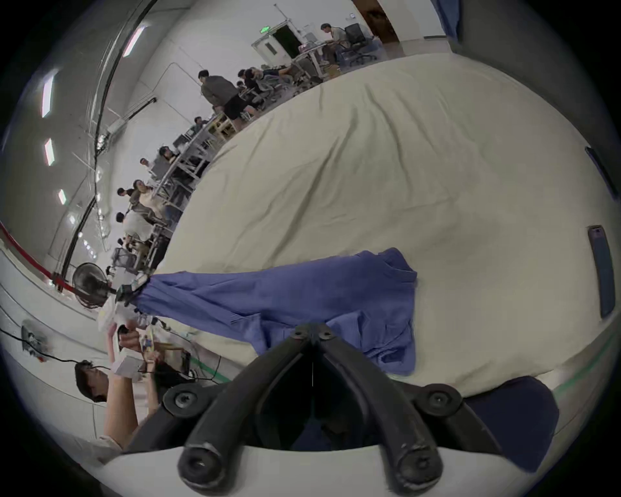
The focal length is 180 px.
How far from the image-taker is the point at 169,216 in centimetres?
215.3

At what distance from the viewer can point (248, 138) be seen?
3.047 ft

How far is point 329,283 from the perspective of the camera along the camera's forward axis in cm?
24.1

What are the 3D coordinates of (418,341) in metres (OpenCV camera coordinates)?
(0.130, 0.111, 0.179)

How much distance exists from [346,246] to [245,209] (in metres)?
0.369

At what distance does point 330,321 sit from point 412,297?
111 mm

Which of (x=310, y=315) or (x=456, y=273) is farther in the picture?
(x=310, y=315)

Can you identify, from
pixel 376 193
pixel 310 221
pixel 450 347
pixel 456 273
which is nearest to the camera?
pixel 450 347

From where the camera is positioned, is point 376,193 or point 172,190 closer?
point 376,193

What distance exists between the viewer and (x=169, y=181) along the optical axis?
81.55 inches

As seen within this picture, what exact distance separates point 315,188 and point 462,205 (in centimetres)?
29.3

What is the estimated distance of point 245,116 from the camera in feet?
13.517

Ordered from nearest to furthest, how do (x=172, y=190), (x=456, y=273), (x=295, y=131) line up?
1. (x=456, y=273)
2. (x=295, y=131)
3. (x=172, y=190)

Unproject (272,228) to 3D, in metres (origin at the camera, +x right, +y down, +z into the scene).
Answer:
(-0.087, -0.045, 0.411)

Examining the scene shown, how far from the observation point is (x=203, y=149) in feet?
5.369

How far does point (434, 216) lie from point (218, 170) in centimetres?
113.1

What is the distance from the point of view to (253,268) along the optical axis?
0.390 m

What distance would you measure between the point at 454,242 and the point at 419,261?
5.9cm

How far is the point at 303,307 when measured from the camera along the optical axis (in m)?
0.254

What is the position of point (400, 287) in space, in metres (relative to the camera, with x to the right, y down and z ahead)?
(0.116, 0.050, 0.216)

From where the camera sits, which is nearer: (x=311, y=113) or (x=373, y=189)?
(x=373, y=189)

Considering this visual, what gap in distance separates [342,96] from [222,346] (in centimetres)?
94.2

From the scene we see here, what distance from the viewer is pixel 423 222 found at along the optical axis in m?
0.237
